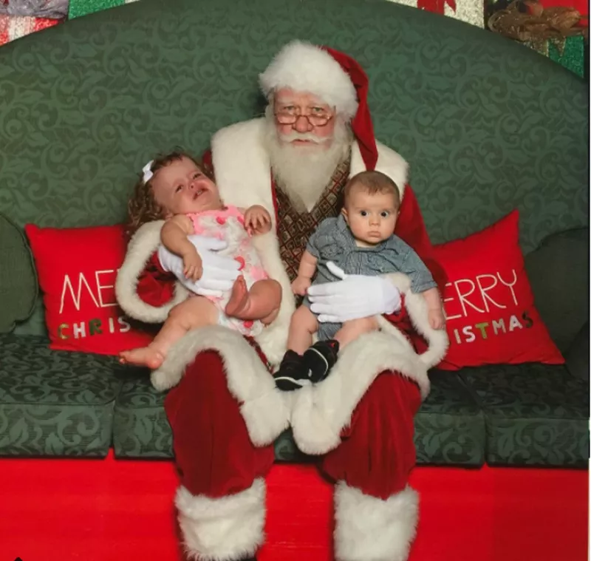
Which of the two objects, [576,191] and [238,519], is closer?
[238,519]

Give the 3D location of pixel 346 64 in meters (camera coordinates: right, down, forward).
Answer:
(0.15, -0.62, 2.50)

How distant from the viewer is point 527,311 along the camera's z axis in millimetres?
2543

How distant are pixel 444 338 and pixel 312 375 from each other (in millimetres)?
402

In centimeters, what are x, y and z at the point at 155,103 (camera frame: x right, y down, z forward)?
(-44, -56, 276)

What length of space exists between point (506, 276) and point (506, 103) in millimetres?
616

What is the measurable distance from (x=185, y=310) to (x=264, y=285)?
8.5 inches

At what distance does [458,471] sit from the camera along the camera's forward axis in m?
2.14

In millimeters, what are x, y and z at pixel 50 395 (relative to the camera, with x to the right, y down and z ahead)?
(-591, 276, 2109)

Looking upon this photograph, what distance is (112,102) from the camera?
2.74 metres

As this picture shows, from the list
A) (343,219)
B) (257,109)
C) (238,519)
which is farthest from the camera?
(257,109)

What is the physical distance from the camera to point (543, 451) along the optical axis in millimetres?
2119

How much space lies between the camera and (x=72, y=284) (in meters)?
2.52

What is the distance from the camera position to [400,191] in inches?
96.7

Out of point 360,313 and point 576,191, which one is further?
point 576,191

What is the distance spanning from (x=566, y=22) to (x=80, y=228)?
5.62ft

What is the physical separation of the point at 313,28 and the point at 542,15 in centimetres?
79

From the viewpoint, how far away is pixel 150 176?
93.3 inches

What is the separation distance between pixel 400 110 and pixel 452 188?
30 centimetres

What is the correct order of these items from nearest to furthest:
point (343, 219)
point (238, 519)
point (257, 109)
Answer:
point (238, 519), point (343, 219), point (257, 109)

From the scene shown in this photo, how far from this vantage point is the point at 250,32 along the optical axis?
279 cm

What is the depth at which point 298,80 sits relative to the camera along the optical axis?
2389 millimetres
